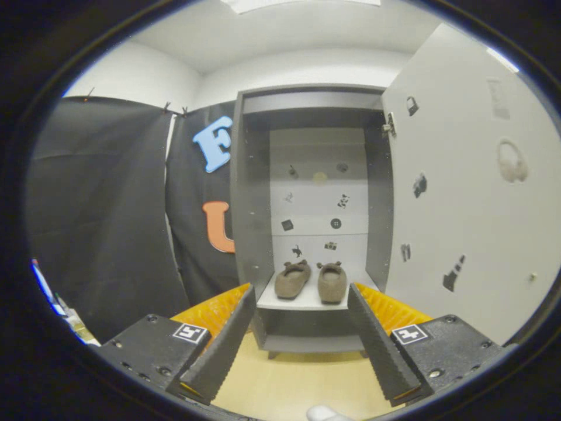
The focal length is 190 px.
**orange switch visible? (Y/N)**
N.

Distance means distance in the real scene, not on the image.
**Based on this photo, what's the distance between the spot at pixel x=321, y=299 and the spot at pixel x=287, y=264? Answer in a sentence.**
From the spot at pixel x=321, y=299 to the spot at pixel x=287, y=264 it is 9.9 in.

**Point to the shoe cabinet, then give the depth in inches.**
x=253, y=193, 20.5 in

